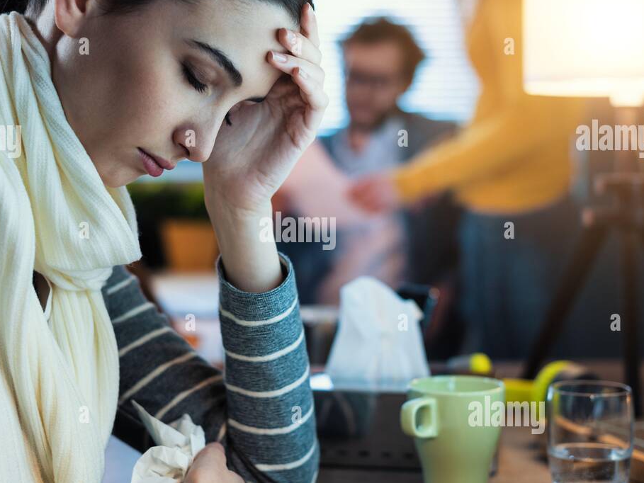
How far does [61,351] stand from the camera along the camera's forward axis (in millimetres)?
808

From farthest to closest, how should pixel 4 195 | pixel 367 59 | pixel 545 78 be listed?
pixel 367 59 → pixel 545 78 → pixel 4 195

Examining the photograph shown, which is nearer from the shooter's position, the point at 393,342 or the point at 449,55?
the point at 393,342

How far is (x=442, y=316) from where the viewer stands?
10.9ft

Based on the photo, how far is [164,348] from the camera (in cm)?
98

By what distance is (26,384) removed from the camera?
0.72 meters

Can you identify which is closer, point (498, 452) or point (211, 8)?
point (211, 8)

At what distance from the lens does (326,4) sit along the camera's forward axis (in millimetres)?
2812

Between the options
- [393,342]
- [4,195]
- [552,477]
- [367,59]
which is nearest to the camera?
[4,195]

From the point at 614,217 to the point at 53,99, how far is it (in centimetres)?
143

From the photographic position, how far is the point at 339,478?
969mm

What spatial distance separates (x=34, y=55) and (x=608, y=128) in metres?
2.76

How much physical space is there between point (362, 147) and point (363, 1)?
0.53 m

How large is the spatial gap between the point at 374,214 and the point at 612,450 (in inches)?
94.9

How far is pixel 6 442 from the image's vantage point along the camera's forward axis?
0.71 m

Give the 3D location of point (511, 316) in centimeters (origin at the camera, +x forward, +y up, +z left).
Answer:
(334, -28, -71)

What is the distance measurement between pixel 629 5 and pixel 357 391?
2.50ft

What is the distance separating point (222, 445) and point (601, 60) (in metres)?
0.89

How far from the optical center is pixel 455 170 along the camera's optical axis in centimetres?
329

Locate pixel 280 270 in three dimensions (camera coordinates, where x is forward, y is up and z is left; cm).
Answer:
(94, -3, 4)

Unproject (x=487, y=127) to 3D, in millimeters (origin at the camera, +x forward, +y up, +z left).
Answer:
(3270, 419, -605)

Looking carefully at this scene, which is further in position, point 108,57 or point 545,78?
point 545,78

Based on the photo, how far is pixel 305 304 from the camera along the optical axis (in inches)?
127
